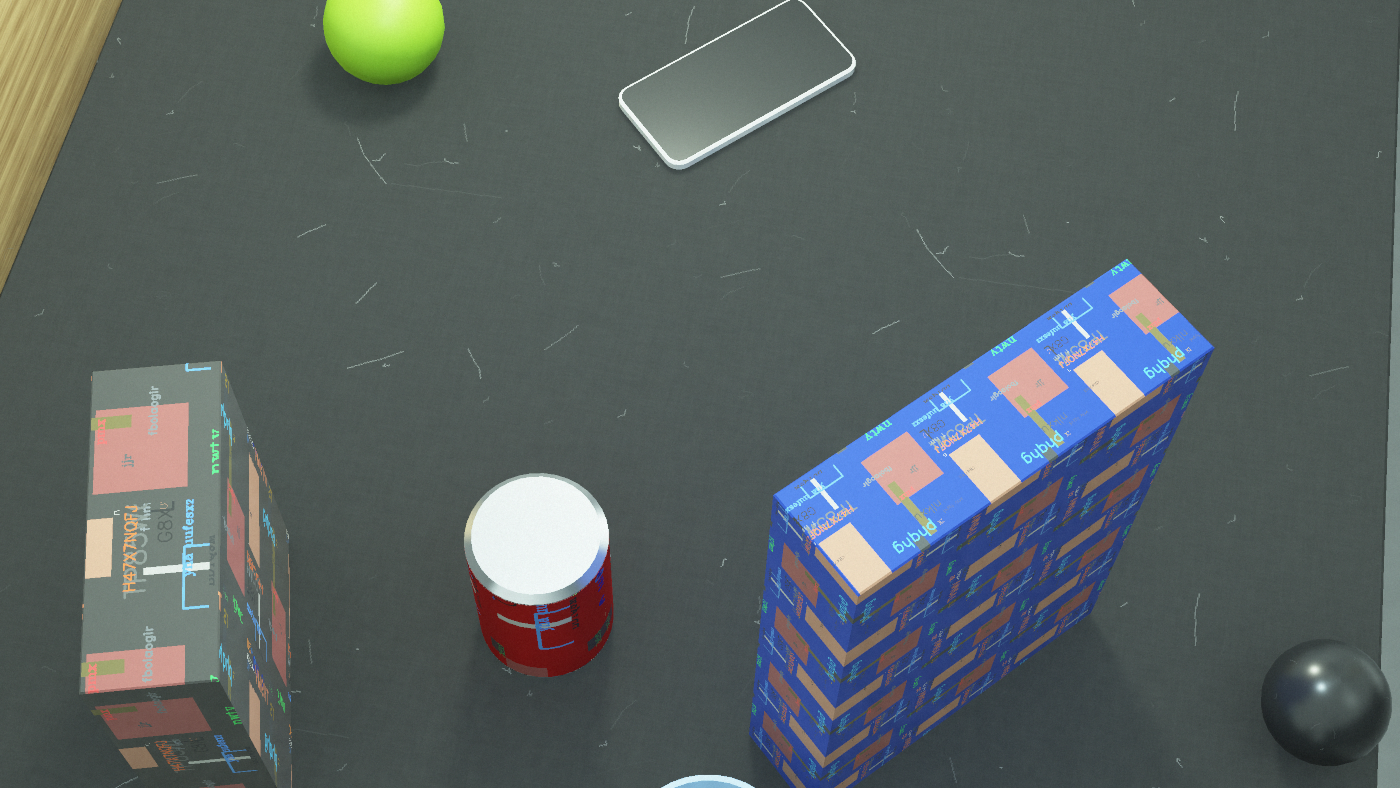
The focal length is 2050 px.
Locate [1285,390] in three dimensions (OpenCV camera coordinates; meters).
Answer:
(0.347, -0.002, 1.216)

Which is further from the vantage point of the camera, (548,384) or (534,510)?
(548,384)

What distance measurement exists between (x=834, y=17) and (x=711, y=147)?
13.7 cm

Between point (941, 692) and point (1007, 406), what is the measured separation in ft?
0.787

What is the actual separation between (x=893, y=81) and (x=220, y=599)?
1.964ft

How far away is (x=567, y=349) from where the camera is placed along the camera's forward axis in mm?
1223

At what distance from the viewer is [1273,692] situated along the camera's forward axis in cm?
107.7

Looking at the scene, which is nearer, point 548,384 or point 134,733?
point 134,733

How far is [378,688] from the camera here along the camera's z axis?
1120mm

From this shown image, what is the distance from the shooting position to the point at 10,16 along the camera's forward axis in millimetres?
1397

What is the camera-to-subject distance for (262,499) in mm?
1077

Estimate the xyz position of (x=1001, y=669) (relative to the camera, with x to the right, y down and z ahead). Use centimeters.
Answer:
(16.3, 14.9, 110.8)

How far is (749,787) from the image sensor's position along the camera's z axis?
1007mm

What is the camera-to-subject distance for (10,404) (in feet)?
3.940

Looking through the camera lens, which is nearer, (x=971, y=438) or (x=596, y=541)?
(x=971, y=438)

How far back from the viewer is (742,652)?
1132 mm

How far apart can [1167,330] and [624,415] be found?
1.318 ft
